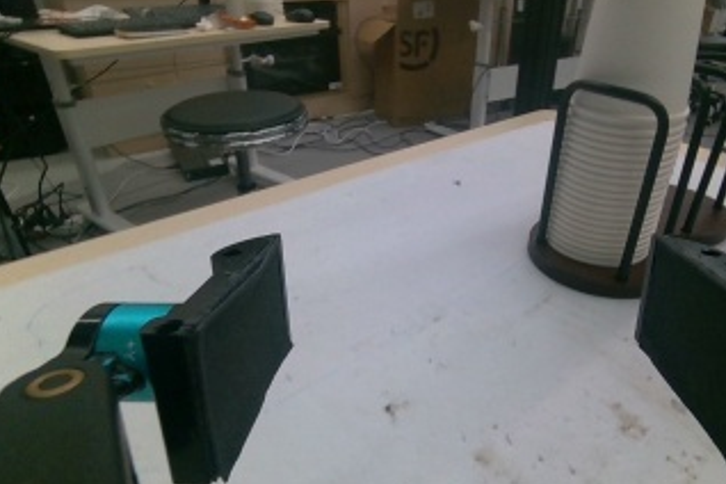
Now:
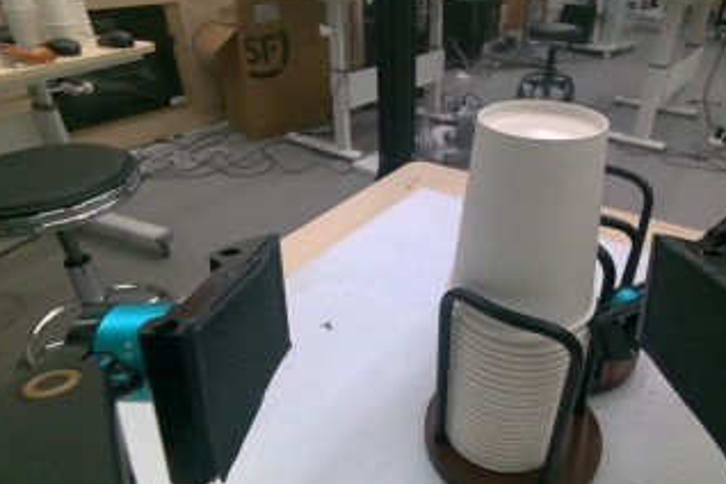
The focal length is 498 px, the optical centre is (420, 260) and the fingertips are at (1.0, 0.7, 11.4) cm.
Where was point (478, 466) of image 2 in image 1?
[570, 259]
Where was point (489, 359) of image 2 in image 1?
[596, 144]
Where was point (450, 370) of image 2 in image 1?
[560, 171]
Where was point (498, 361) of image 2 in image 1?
[604, 145]
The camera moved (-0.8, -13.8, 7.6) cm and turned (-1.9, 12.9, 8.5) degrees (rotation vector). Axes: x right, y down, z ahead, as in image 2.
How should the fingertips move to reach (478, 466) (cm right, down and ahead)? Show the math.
Same point in image 1: (570, 259)
Lens distortion: small
With the camera's turn undone = (570, 259) rotated by (1.9, -12.9, -8.5) degrees = (451, 230)
Shift in y = 230 − 466 = -236 px
Pixels from centre = 230 − 260 = -30 px
Depth = (focal length × move down − pixels from centre × move ahead) / shift = (498 × (-13.8) − (-30) × 7.6) / (-236) = (-6872.4 − (-228)) / (-236) = -6644.4 / (-236) = 28.2 cm
Right of the camera = (x − centre x) × depth / focal length = (478 − 420) × 28.2 / 498 = 3.3 cm
Down from the camera = (y − centre y) × depth / focal length = (466 − 260) × 28.2 / 498 = 11.7 cm
From the fingertips = (right, down, depth) − fingertips = (3.3, 11.7, 28.2) − (1.0, 0.7, 11.4) = (2.3, 11.0, 16.8) cm
Between the fingers? no
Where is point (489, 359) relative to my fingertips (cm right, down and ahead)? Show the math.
Same point in image 1: (596, 144)
Lens distortion: small
With the camera's turn undone = (596, 144) rotated by (1.9, -12.9, -8.5) degrees = (460, 117)
Shift in y = 117 − 359 = -242 px
Pixels from centre = 117 − 260 = -143 px
Depth = (focal length × move down − pixels from centre × move ahead) / shift = (498 × (-13.8) − (-143) × 7.6) / (-242) = (-6872.4 − (-1086.8)) / (-242) = -5785.6 / (-242) = 23.9 cm
Right of the camera = (x − centre x) × depth / focal length = (489 − 420) × 23.9 / 498 = 3.3 cm
Down from the camera = (y − centre y) × depth / focal length = (359 − 260) × 23.9 / 498 = 4.8 cm
From the fingertips = (right, down, depth) − fingertips = (3.3, 4.8, 23.9) − (1.0, 0.7, 11.4) = (2.3, 4.1, 12.5) cm
Between the fingers? no
